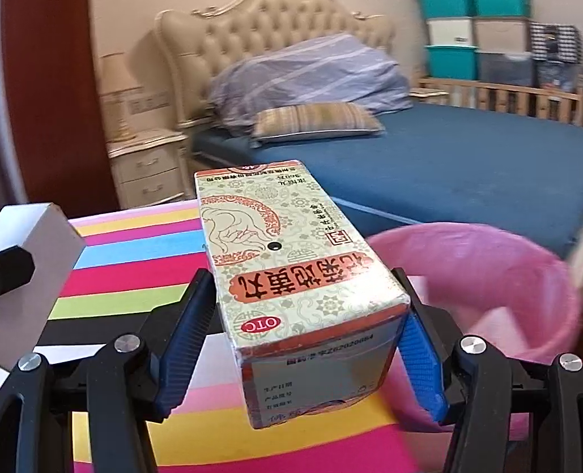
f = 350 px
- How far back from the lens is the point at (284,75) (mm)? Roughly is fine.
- 1744 millimeters.
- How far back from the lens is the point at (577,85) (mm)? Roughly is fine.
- 1941 millimeters.
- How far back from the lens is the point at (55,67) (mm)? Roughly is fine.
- 665 millimeters.
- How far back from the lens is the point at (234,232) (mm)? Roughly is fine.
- 117 millimeters.
